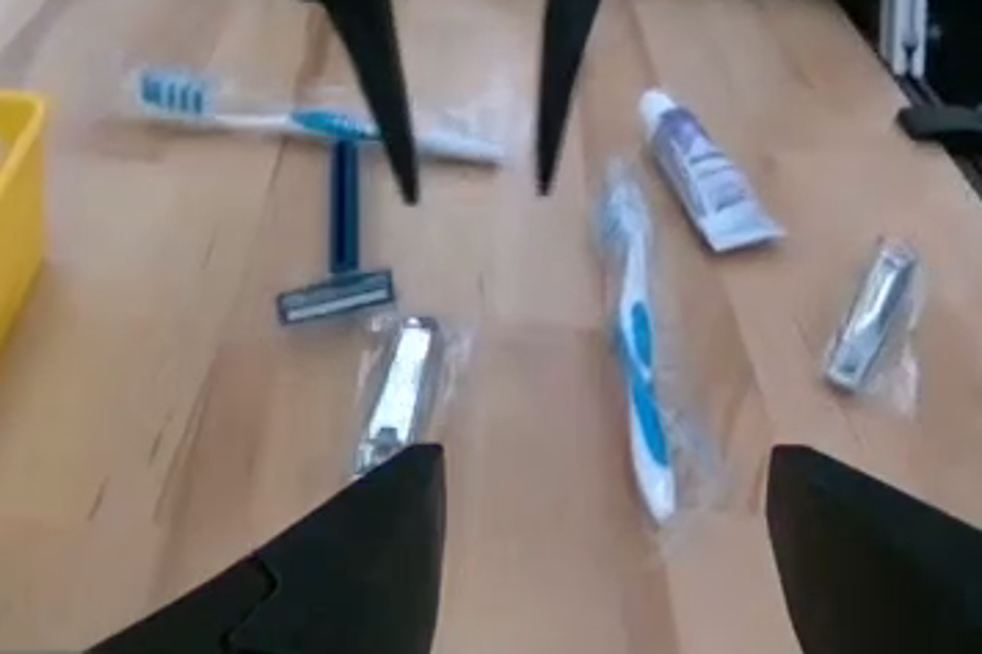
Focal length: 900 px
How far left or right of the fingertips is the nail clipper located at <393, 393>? 5.4 cm left.
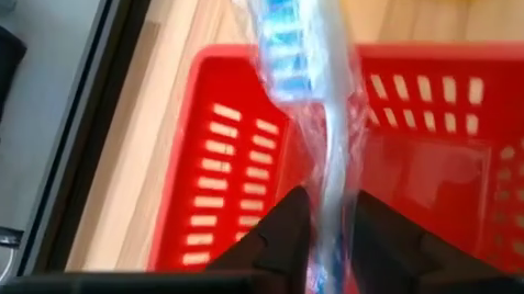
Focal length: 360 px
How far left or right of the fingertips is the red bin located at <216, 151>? 4.0 cm left.
